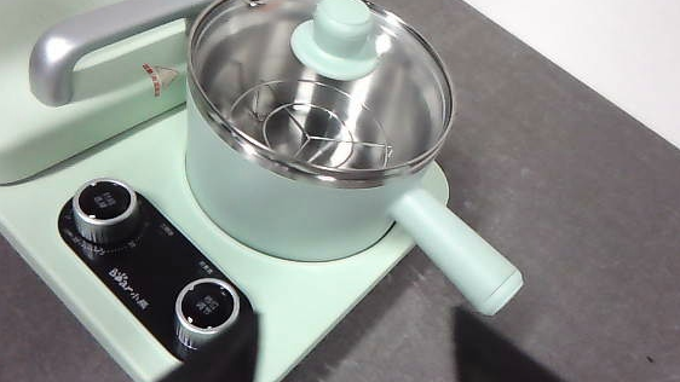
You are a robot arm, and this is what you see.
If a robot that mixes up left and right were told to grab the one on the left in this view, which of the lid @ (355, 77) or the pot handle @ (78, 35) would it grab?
the lid
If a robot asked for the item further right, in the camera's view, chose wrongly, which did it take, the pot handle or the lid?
the pot handle
